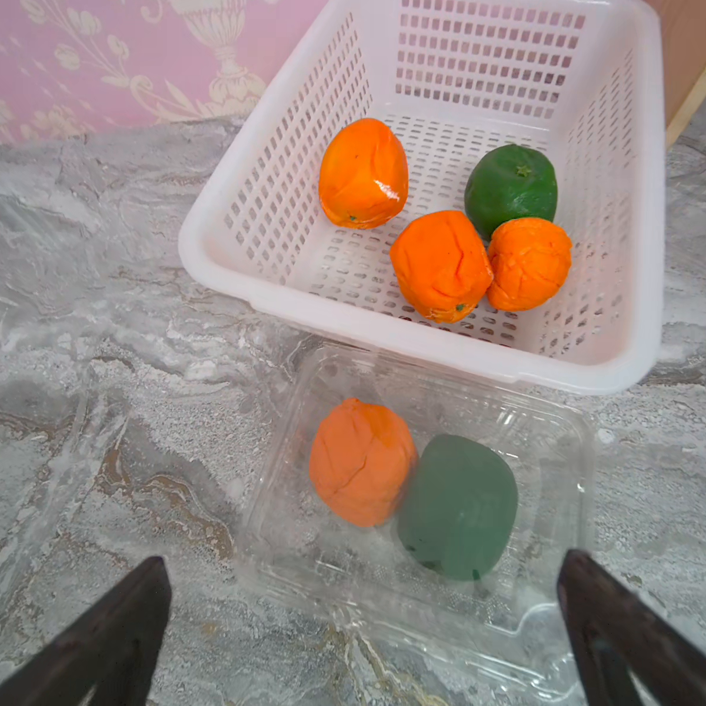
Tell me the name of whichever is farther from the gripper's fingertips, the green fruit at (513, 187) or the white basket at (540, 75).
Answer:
The white basket
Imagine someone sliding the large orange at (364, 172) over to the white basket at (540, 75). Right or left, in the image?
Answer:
Right
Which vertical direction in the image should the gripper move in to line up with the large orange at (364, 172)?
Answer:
Up
